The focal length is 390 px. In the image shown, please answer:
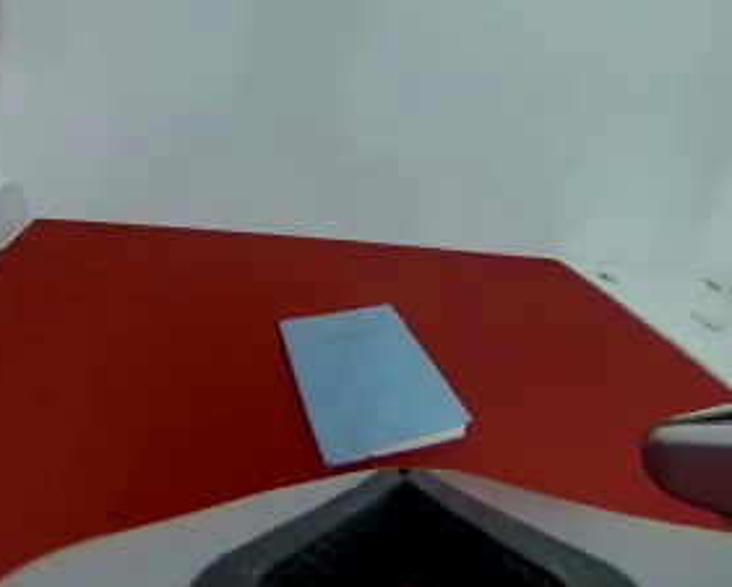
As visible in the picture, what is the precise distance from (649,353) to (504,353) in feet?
1.095

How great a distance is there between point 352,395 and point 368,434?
0.174 feet

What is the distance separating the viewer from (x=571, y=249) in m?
0.984

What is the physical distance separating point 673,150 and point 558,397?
95.7 cm

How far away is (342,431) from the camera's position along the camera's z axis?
1.196 feet

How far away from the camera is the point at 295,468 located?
32.5 cm

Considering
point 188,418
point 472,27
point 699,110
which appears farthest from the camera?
point 699,110

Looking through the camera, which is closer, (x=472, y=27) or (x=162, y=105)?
(x=162, y=105)

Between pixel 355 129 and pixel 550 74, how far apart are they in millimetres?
451

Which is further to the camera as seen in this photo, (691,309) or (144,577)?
(691,309)

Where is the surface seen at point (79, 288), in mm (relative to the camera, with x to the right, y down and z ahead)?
(-391, -5, 479)

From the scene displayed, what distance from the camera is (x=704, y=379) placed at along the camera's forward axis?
1.868 feet

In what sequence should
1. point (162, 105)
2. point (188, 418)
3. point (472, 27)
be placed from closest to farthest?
1. point (188, 418)
2. point (162, 105)
3. point (472, 27)

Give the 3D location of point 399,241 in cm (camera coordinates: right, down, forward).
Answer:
(7.2, -11.3, 83.8)

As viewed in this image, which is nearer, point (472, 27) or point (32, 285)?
point (32, 285)

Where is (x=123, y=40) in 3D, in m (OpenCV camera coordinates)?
(-0.400, -0.403, 0.520)

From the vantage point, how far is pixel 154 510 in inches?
10.32

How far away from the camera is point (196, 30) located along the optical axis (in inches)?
21.44

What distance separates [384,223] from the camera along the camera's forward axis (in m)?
0.807

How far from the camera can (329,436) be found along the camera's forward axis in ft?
1.169

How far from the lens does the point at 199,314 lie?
1.611 feet

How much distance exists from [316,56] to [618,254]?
3.278 ft

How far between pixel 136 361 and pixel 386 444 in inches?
10.90
